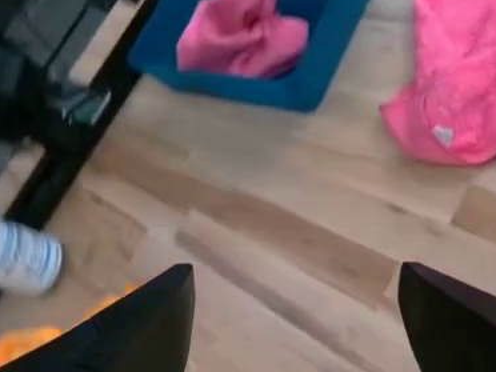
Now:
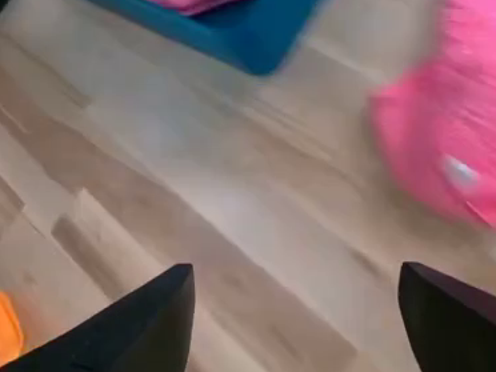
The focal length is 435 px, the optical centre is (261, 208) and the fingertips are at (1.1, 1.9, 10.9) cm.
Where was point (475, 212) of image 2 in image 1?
[459, 157]
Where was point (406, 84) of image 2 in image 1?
[401, 95]
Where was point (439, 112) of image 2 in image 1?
[423, 103]
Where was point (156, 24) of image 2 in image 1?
[232, 93]
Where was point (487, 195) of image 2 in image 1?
[464, 145]
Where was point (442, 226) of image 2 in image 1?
[442, 174]
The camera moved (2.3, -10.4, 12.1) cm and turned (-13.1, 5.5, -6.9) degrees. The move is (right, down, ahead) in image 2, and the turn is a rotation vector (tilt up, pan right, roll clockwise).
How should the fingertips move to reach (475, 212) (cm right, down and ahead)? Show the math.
Same point in image 1: (459, 157)
Lens distortion: small
With the camera's turn undone = (459, 157) rotated by (13.1, -5.5, 6.9) degrees = (429, 78)
Shift in y = 78 - 212 = -134 px
Pixels from centre = 78 - 208 = -130 px
Depth = (focal length × move down - pixels from centre × move ahead) / shift = (435 × (-10.4) - (-130) × 12.1) / (-134) = (-4524 - (-1573)) / (-134) = -2951 / (-134) = 22.0 cm
Right of the camera = (x - centre x) × depth / focal length = (475 - 261) × 22.0 / 435 = 10.8 cm
Down from the camera = (y - centre y) × depth / focal length = (212 - 208) × 22.0 / 435 = 0.2 cm
Offset = (right, down, depth) - fingertips = (10.8, 0.2, 22.0) - (1.1, 1.9, 10.9) = (9.7, -1.7, 11.1) cm
Would the fingertips close on that exact spot? no
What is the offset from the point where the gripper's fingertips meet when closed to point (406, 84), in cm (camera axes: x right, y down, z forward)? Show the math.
Same point in image 1: (401, 95)
Lens distortion: small
With the camera's turn undone = (401, 95) rotated by (13.1, -5.5, 6.9) degrees = (385, 2)
Shift in y = 2 - 84 = -82 px
Pixels from centre = 2 - 208 = -206 px
Depth = (focal length × move down - pixels from centre × move ahead) / shift = (435 × (-10.4) - (-206) × 12.1) / (-82) = (-4524 - (-2492.6)) / (-82) = -2031.4 / (-82) = 24.8 cm
Right of the camera = (x - centre x) × depth / focal length = (406 - 261) × 24.8 / 435 = 8.3 cm
Down from the camera = (y - centre y) × depth / focal length = (84 - 208) × 24.8 / 435 = -7.1 cm
Offset = (right, down, depth) - fingertips = (8.3, -7.1, 24.8) - (1.1, 1.9, 10.9) = (7.2, -9.0, 13.9) cm
Would the fingertips close on that exact spot? no
